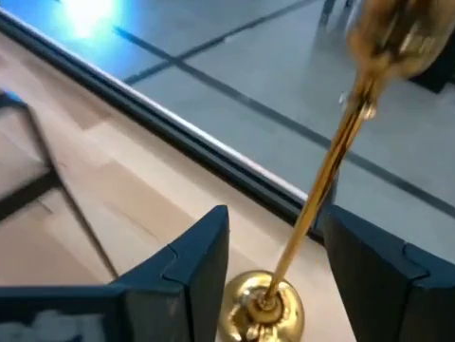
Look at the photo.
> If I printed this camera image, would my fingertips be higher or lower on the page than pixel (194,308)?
higher
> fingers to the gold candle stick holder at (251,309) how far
about 14.2cm
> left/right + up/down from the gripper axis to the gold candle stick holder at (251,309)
1.2cm left, then 11.8cm down
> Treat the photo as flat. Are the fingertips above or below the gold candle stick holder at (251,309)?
above
